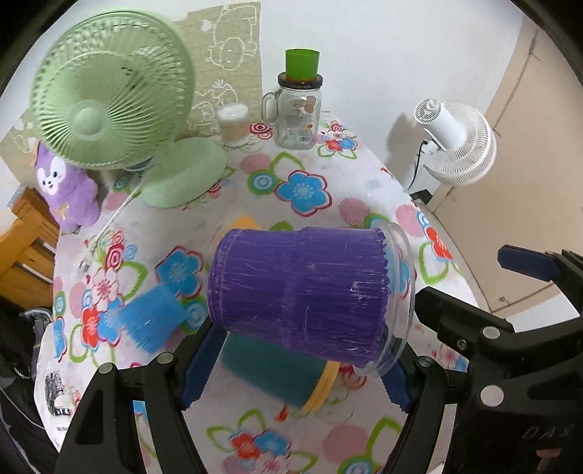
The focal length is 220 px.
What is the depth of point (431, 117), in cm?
41.8
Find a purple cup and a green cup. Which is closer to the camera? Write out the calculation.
Purple cup: at (308, 290), depth ~ 7.8 cm
Green cup: at (300, 61), depth ~ 23.6 cm
Comparison: 7.8 < 23.6
Closer to the camera: purple cup
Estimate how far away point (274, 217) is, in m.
0.317
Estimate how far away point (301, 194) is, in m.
0.338
